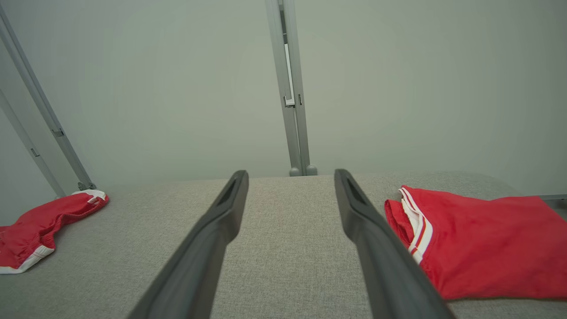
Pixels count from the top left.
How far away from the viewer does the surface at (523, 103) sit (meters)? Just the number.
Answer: 0.470
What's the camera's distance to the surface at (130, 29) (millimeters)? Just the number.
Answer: 517
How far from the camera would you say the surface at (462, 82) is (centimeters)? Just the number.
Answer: 48.6
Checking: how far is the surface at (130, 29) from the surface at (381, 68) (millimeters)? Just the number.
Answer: 611
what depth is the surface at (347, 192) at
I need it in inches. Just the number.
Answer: 3.6
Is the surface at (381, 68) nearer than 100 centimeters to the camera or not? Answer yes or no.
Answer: yes
